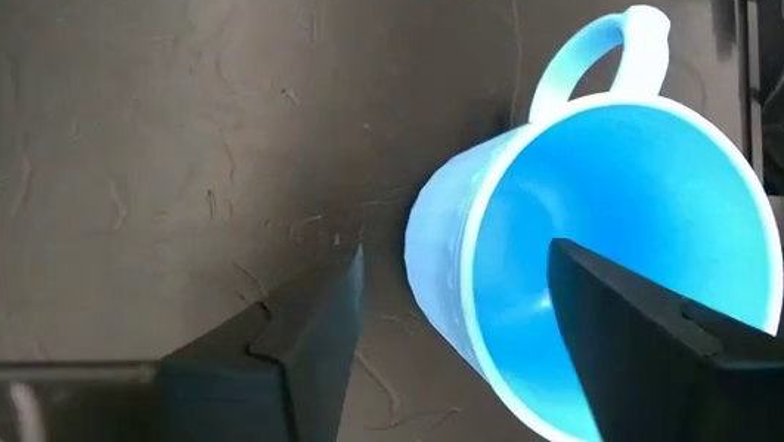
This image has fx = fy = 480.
How far left/right must the TCP travel to sit in line with the handle in centimeters?

right by 5.2

How far does the camera sit from the handle in centimeters?

13.4

